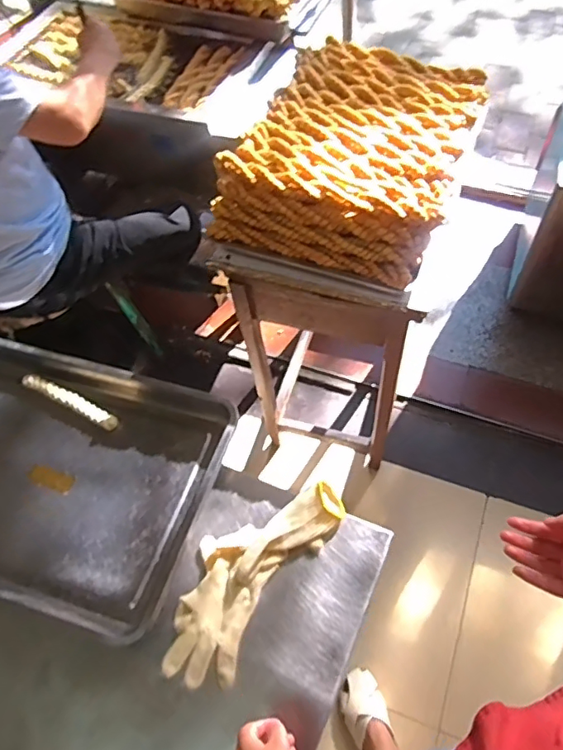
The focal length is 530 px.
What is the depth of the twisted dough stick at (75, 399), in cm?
86.1
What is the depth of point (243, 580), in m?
0.73
